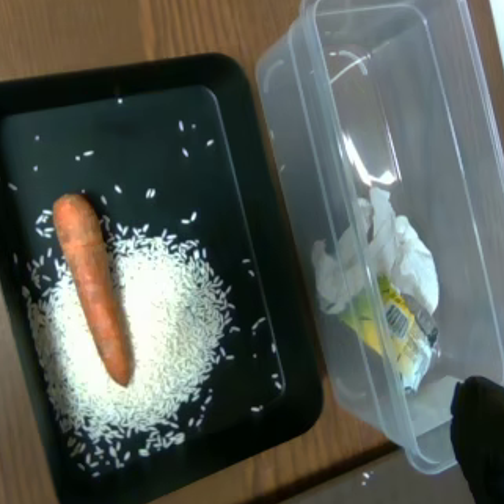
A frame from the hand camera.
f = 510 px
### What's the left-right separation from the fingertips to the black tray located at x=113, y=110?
Left by 7.2 centimetres.

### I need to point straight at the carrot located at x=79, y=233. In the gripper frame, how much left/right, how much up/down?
Left by 8.6 centimetres / down by 7.2 centimetres.

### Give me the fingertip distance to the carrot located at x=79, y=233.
Roughly 24.2 centimetres.

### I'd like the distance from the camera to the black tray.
Roughly 35.7 centimetres.

